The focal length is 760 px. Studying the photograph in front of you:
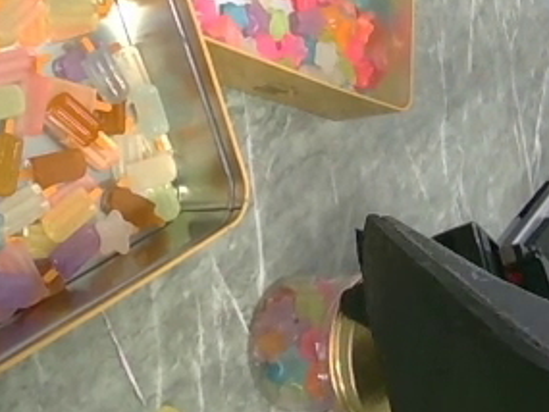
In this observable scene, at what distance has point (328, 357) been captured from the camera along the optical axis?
0.404 meters

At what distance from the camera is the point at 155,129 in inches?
14.92

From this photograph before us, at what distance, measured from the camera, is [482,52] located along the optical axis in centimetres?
66.4

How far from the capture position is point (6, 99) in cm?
32.1

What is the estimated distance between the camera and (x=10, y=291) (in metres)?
0.312

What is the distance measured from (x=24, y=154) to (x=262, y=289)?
0.176 meters

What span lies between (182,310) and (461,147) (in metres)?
0.316

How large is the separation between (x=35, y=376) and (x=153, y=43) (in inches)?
6.60

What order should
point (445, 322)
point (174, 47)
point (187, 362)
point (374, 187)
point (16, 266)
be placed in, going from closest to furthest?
point (445, 322), point (16, 266), point (174, 47), point (187, 362), point (374, 187)

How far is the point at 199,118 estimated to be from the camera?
1.203 feet

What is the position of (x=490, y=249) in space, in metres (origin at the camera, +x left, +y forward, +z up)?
(-0.096, 0.358, -0.019)

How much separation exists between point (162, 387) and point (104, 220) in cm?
9.8

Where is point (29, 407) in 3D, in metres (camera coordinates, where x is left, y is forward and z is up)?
(0.110, 0.337, -0.091)

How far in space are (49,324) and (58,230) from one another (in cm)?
5.4

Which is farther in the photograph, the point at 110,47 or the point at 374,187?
the point at 374,187

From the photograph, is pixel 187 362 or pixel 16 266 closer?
pixel 16 266

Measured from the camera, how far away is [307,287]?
44.8 centimetres

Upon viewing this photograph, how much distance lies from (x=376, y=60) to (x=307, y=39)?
0.184ft

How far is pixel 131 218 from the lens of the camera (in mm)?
367

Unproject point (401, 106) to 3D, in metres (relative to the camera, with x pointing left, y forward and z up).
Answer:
(-0.078, 0.483, 0.063)

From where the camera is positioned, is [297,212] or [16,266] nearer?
[16,266]

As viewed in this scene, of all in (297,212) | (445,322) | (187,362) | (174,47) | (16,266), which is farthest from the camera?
(297,212)

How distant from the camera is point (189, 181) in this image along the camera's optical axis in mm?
386
